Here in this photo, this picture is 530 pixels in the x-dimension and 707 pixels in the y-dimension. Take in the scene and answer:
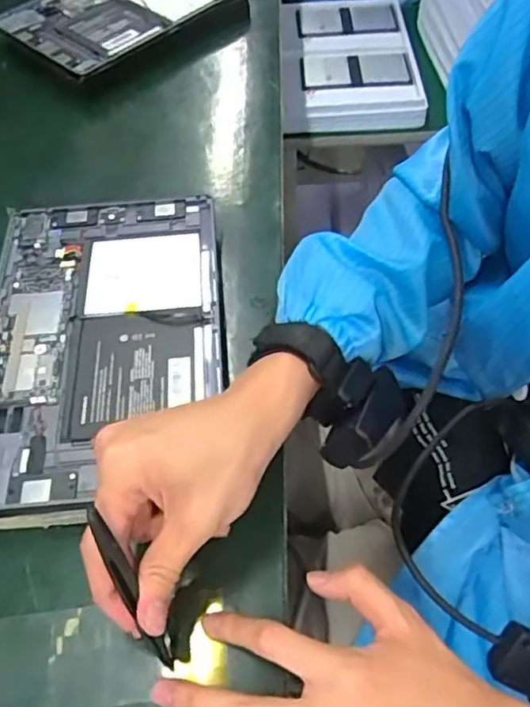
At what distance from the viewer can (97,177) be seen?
54.7 cm

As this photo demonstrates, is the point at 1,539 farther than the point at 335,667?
Yes

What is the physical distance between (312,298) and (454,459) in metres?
0.216

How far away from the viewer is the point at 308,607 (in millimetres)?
505

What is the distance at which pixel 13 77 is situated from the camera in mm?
663

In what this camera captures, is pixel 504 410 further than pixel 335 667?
Yes

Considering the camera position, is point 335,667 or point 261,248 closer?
point 335,667

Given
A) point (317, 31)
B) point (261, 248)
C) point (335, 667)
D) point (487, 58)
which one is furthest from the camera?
point (317, 31)

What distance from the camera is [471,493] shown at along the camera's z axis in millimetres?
475

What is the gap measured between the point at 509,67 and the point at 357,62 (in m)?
0.708

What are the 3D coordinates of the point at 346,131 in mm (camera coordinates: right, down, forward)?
(126, -346, 922)

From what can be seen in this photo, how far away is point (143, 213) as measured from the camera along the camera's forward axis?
49.0 centimetres

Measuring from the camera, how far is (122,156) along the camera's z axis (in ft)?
1.850

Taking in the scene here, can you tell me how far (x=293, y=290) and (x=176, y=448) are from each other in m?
0.134

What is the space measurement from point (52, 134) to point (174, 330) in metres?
0.315

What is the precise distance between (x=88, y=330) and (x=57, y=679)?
0.212 metres

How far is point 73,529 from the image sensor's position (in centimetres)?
37.2

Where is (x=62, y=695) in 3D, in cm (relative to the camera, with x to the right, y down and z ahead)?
(-10.6, 17.9, 32.5)

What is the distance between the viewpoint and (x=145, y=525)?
32.5cm

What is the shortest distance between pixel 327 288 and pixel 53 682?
0.264 meters

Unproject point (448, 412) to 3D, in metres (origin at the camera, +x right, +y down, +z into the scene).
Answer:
(0.152, 0.048, 0.504)

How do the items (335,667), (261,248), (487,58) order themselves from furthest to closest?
(261,248) > (487,58) > (335,667)

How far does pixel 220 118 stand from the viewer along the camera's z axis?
23.36 inches
